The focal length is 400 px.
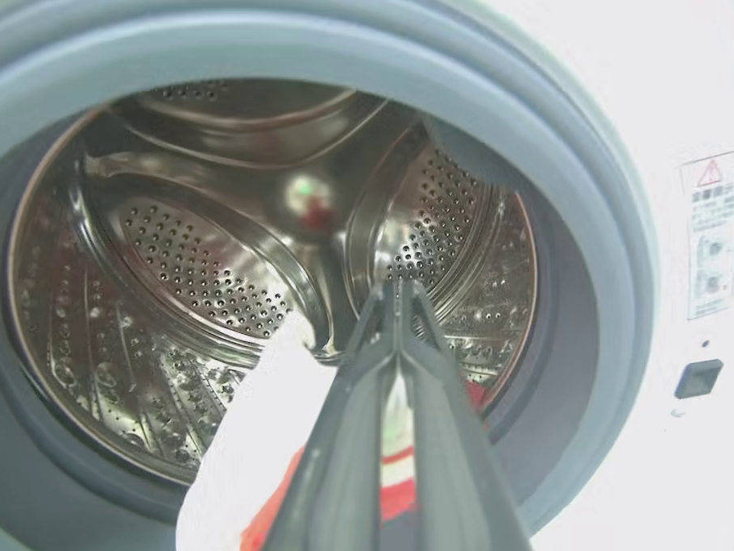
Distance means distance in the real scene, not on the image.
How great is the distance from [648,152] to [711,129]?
24mm

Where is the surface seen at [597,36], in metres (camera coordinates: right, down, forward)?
(0.070, -0.073, 0.110)

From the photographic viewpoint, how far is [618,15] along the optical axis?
107mm

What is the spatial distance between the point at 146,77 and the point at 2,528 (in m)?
0.220

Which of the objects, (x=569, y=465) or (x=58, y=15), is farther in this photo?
(x=569, y=465)

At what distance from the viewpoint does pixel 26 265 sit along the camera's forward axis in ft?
0.728

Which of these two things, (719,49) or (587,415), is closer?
(719,49)

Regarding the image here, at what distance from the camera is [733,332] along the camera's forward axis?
0.546ft

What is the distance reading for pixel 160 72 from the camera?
0.109 metres

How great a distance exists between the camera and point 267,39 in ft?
0.346

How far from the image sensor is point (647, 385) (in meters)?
0.178

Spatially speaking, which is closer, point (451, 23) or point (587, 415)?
point (451, 23)

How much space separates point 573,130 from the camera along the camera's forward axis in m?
0.122

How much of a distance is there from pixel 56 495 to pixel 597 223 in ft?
1.016

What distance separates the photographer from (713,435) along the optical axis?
19.3 centimetres

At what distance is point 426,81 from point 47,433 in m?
0.284

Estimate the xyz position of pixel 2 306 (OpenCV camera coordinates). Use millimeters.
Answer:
(-188, 16, 215)

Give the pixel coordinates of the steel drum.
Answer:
[197,271]
